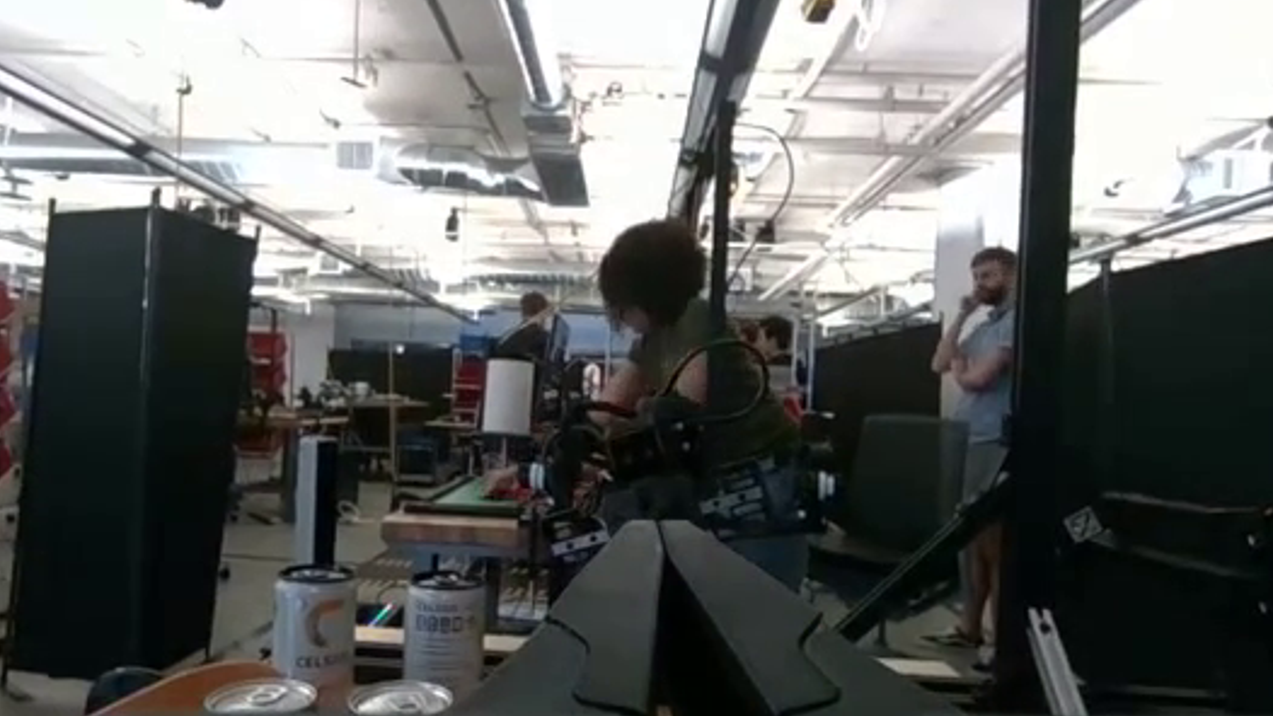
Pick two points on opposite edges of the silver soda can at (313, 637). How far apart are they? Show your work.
Physical size ≈ 5.4 cm
Edge pixels: (275, 635), (355, 640)
Size in the image = sqrt((355 - 275)^2 + (640 - 635)^2) = 80 px
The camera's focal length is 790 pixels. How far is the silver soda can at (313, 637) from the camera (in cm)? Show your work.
Distance from the camera = focal length * physical size / size in the image = 790 * 5.4 / 80 = 53.3 cm
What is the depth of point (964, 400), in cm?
335.7
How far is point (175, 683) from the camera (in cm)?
44.5
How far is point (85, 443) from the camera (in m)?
2.853
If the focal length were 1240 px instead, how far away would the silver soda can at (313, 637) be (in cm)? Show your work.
Distance from the camera = focal length * physical size / size in the image = 1240 * 5.4 / 80 = 83.7 cm
